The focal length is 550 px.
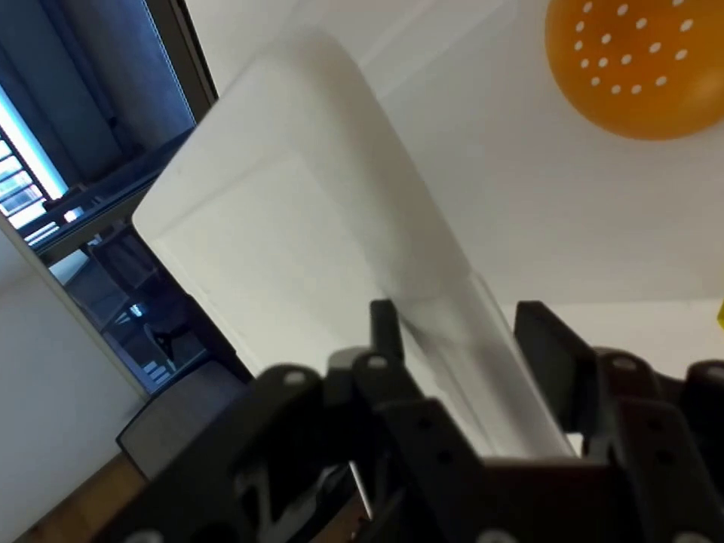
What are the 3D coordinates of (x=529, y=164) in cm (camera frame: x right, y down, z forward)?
(8.0, -5.1, 26.7)

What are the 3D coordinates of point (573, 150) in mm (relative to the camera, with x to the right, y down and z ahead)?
(92, -53, 243)

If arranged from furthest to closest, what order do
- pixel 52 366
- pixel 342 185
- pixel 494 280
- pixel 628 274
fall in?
1. pixel 52 366
2. pixel 494 280
3. pixel 628 274
4. pixel 342 185

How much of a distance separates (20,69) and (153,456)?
6.293 feet

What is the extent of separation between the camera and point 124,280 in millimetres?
2844

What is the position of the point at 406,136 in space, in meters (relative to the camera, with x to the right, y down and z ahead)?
(0.025, -0.077, 0.317)

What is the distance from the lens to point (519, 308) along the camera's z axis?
0.170 m

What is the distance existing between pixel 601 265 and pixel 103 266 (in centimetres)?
286.6

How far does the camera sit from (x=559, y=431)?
0.143m

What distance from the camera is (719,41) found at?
0.560 ft

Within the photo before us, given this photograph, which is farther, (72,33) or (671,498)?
(72,33)

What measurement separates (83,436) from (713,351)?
229.2 centimetres

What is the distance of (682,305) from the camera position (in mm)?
253

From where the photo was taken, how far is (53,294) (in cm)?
194.0

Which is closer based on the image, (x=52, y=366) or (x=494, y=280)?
(x=494, y=280)

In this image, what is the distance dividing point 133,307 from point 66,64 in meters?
1.247

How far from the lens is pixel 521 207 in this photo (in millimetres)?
287

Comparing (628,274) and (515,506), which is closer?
(515,506)

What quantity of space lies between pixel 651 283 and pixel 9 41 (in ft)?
10.055

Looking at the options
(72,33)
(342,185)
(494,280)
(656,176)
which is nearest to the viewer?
(342,185)

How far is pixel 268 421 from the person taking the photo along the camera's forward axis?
0.104 metres

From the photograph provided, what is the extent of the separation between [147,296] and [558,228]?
112.37 inches

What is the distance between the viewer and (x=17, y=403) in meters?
1.916
